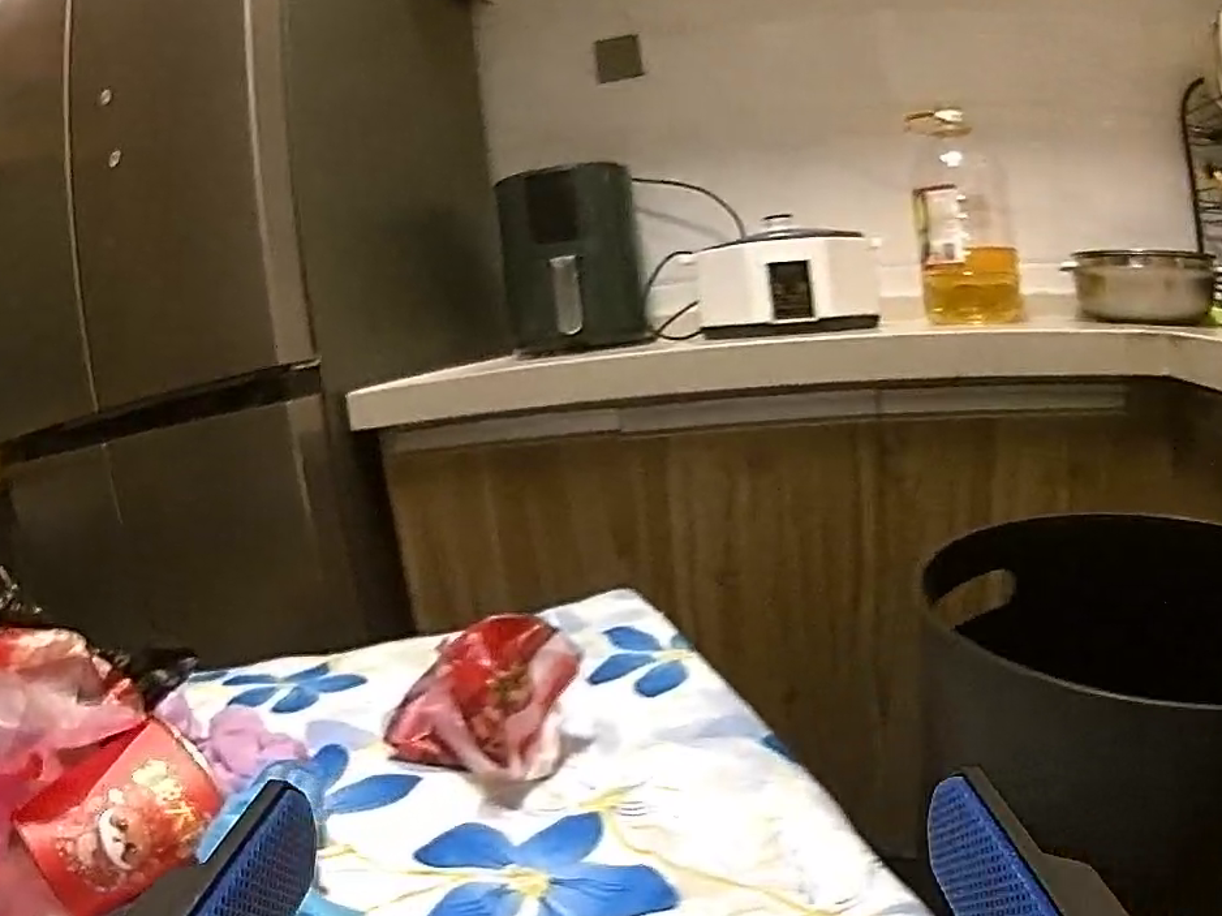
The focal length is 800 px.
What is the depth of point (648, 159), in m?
1.29
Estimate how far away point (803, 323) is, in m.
1.02
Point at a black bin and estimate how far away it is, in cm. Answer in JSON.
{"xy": [1221, 631], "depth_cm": 34.3}
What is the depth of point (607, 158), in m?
1.31
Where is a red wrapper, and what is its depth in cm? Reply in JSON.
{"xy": [476, 714], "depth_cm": 33.8}
